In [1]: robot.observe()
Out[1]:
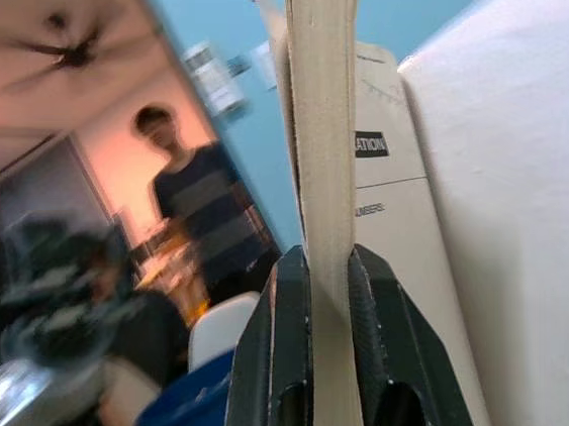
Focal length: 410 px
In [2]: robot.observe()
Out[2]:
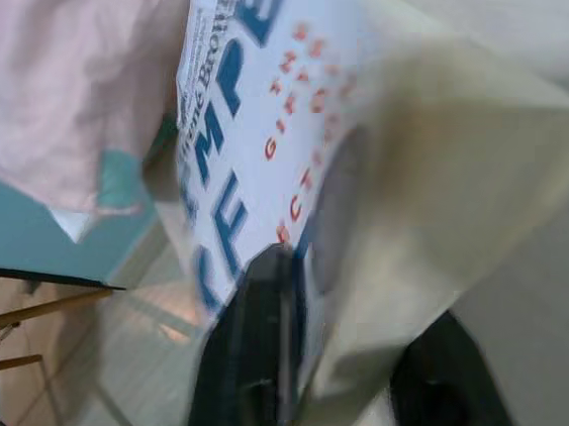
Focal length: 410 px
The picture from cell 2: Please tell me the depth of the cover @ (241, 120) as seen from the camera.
The depth of the cover @ (241, 120) is 15.7 cm.
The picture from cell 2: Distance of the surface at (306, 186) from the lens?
The surface at (306, 186) has a depth from the camera of 10.5 cm.
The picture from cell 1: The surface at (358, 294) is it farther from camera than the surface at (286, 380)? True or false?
true
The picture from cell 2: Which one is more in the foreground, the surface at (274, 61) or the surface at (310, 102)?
Depth-wise, of the surface at (274, 61) and the surface at (310, 102), the nearer is the surface at (310, 102).
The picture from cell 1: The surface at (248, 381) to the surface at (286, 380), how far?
The surface at (248, 381) and the surface at (286, 380) sit about 0.7 cm from each other.
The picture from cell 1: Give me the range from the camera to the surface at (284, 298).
Measured from the camera, the surface at (284, 298) is 8.0 cm away.
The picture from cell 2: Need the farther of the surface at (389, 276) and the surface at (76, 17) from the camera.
Ranking the surface at (389, 276) and the surface at (76, 17) by depth, the farther comes out as the surface at (76, 17).
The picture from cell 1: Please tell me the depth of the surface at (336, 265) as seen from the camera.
Measured from the camera, the surface at (336, 265) is 9.5 cm away.
